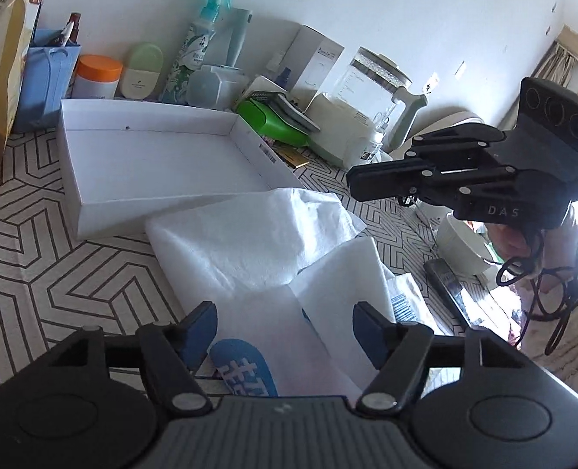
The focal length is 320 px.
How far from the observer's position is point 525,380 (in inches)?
2.29

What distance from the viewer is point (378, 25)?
653 millimetres

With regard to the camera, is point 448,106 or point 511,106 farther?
point 511,106

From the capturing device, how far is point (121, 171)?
30.2 cm

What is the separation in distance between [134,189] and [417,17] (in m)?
0.864

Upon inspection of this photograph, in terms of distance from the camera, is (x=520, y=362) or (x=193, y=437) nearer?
(x=193, y=437)

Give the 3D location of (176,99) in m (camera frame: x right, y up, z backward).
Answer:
(-0.176, 0.212, -0.455)

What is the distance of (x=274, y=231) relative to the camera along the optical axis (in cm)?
29.9

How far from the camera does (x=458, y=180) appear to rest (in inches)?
6.72

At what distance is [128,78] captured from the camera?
1.310 feet

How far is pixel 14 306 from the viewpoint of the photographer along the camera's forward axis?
152 mm

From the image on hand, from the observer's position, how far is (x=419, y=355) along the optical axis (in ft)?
0.267

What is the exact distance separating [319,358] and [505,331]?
19.75 inches

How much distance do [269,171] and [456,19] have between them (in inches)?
37.84

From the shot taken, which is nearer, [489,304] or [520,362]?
[520,362]

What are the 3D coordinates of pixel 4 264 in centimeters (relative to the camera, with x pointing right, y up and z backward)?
(-20.4, -2.2, -16.5)

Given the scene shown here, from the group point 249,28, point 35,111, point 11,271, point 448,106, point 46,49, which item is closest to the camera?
point 11,271

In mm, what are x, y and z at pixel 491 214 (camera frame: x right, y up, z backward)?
(119, 12, -163)

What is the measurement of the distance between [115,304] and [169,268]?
2.02 inches

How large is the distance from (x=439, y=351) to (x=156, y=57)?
0.505 meters

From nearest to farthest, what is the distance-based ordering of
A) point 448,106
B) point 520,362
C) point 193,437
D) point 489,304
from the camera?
point 193,437 < point 520,362 < point 489,304 < point 448,106

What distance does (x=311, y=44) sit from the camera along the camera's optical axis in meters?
0.529

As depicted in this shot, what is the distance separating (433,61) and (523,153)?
0.972m
